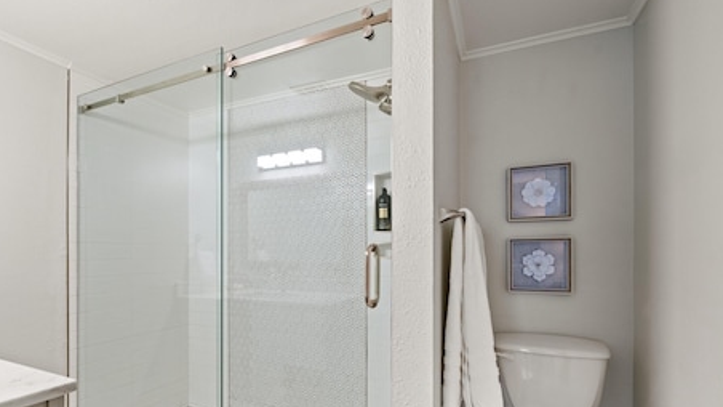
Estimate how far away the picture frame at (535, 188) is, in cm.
196.2
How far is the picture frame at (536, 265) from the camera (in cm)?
196.4
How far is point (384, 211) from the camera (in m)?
1.753
